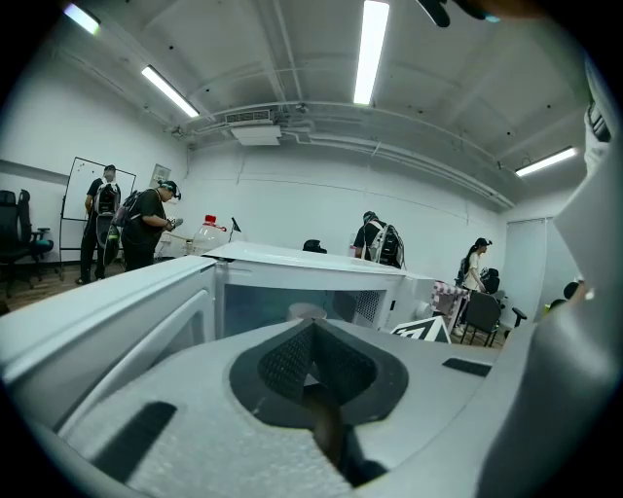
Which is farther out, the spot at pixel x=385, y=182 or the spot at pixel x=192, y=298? the spot at pixel x=385, y=182
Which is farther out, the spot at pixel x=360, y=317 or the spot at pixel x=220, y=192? the spot at pixel x=220, y=192
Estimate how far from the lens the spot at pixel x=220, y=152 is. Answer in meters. 2.77 m
